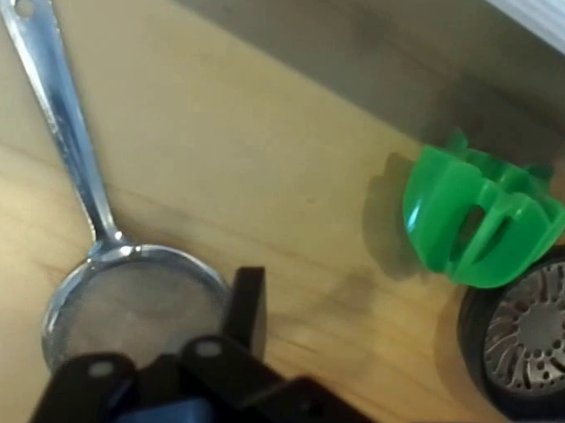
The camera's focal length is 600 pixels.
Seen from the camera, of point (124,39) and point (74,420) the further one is point (124,39).
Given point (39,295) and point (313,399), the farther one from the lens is point (39,295).
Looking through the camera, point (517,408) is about 274 millimeters away.
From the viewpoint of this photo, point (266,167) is 242 millimeters away.
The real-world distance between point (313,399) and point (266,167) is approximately 157 millimeters.
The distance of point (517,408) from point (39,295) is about 214 millimeters.
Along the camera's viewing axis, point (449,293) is 273 millimeters out.
